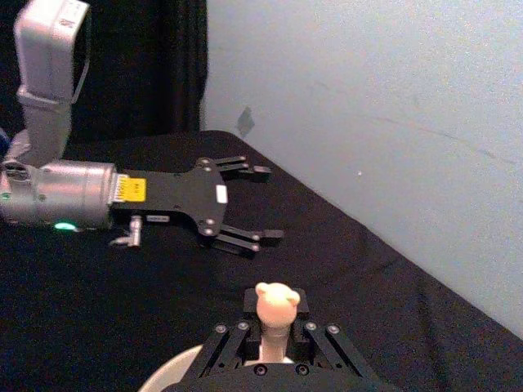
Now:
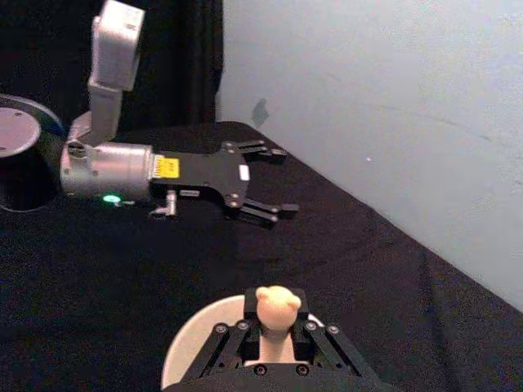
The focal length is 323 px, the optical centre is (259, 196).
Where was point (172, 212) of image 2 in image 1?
[136, 242]
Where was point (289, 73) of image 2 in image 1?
[276, 80]
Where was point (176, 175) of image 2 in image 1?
[142, 199]
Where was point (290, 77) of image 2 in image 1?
[277, 85]
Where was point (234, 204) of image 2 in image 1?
[208, 232]
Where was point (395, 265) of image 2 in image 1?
[389, 290]
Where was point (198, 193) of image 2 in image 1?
[167, 218]
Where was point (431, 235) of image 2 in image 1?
[427, 256]
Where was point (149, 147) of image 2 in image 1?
[110, 165]
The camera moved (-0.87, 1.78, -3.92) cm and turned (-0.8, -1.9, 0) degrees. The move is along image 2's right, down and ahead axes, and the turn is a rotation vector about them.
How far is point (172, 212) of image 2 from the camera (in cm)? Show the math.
Same point in image 1: (136, 242)
Lens distortion: small
Corrected for the turn = (136, 242) rotated by (0.8, 1.9, 0) degrees = (148, 237)
Disparity in y = 237 − 212 = 25 px
Pixels from centre = 237 − 196 = 41 px
Depth = (focal length × move down − pixels from centre × move ahead) ÷ disparity = (323 × 1.78 − 41 × (-3.92)) ÷ 25 = (574.94 − (-160.72)) ÷ 25 = 735.66 ÷ 25 = 29.4 cm
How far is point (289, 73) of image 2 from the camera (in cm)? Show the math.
Same point in image 1: (276, 80)
Lens distortion: small
Corrected for the turn = (276, 80) rotated by (0.8, 1.9, 0) degrees = (287, 75)
Disparity in x = 287 − 289 = -2 px, too small to triangulate
Depth by eye ≈ 66.6 cm
